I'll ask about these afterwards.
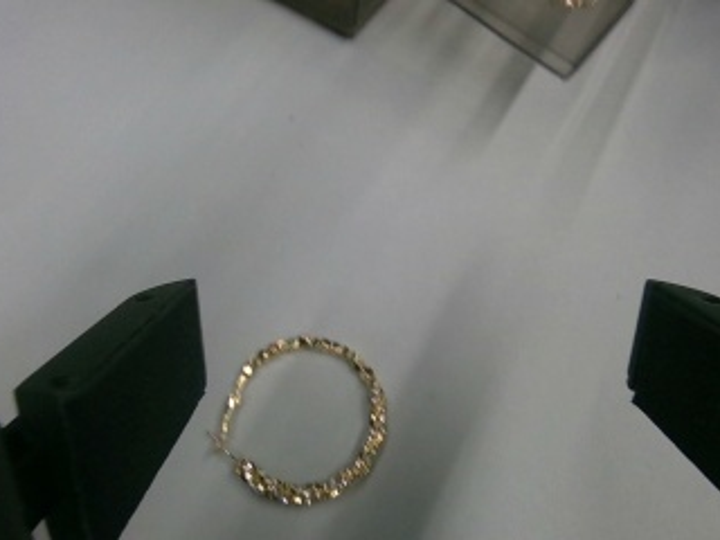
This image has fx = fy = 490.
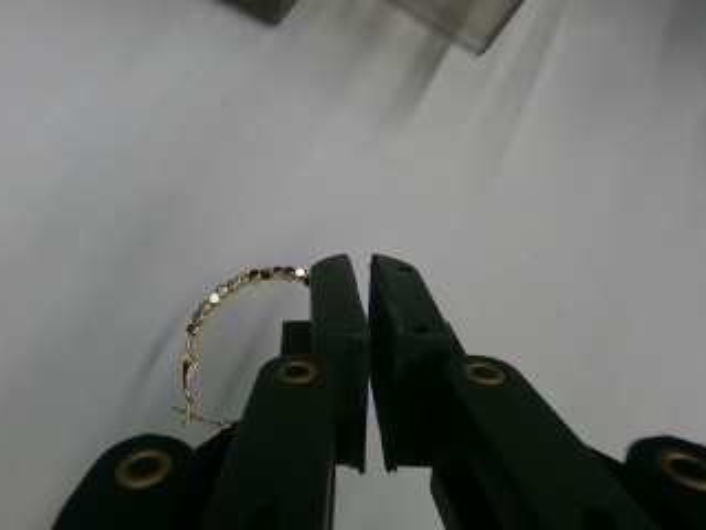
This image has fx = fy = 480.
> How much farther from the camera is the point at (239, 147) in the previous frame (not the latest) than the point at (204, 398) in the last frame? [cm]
2.8cm.
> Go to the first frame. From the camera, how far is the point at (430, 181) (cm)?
16.9cm.
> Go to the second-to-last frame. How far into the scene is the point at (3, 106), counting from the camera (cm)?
16.2cm.
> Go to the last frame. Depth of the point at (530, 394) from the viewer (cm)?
6.9cm.
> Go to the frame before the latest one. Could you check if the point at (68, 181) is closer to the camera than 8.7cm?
No.
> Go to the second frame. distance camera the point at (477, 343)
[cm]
16.2cm.
